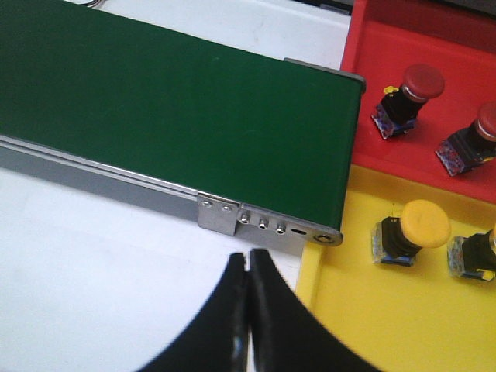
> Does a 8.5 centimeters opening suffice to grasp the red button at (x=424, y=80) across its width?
Yes.
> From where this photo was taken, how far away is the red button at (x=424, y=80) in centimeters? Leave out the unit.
34.4
